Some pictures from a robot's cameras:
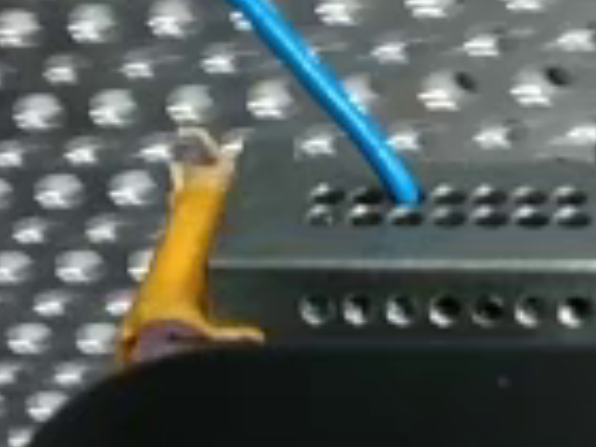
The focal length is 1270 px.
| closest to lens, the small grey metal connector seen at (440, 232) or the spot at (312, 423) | the spot at (312, 423) |
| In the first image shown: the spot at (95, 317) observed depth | 32 cm |
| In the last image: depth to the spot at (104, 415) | 9 cm |
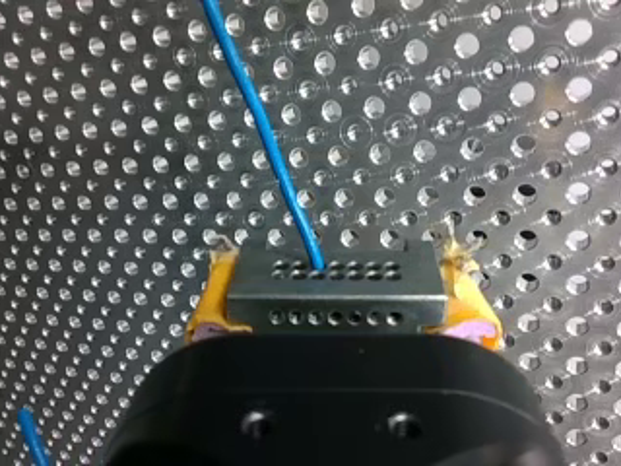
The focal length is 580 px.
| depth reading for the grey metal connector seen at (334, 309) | 11 cm |
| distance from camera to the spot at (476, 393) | 8 cm |
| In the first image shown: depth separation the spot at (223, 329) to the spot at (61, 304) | 20 cm |
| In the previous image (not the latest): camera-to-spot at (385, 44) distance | 26 cm |
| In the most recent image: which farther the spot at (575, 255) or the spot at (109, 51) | the spot at (109, 51) |
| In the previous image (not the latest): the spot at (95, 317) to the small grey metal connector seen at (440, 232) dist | 22 cm |
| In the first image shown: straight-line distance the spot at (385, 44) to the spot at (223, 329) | 15 cm |
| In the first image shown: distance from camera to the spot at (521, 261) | 11 cm |
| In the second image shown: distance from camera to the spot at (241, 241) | 30 cm |
